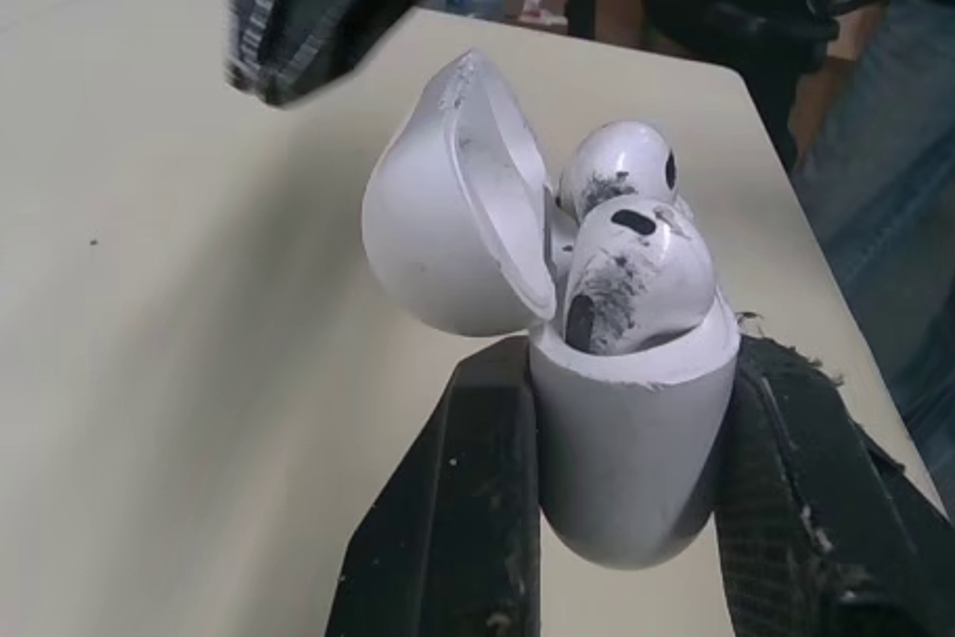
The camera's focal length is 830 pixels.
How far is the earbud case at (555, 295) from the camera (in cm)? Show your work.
Real span ≈ 5.0 cm
Opposite edges: (418, 101), (709, 514)
Apparent span = √((709 − 418)² + (514 − 101)²) = 505 px
Depth = focal length × real span / apparent span = 830 × 5.0 / 505 = 8.2 cm
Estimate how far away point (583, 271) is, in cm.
7.4
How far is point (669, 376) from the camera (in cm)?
7.1
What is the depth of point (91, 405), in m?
0.209
